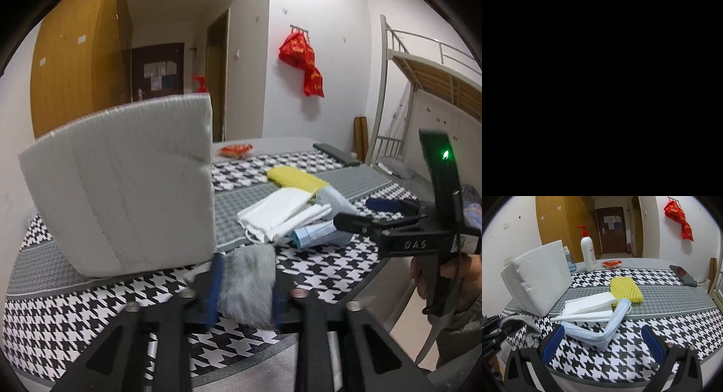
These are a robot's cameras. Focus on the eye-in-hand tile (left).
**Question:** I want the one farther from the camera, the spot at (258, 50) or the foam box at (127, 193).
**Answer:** spot at (258, 50)

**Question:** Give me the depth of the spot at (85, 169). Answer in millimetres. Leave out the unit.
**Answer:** 94

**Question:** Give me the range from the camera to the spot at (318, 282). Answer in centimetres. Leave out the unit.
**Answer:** 17.4

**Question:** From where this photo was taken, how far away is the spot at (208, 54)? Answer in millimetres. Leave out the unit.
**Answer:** 1932

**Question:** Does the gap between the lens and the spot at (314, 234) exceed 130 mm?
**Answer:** yes

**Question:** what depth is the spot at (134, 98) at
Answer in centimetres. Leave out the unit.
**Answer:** 261.7

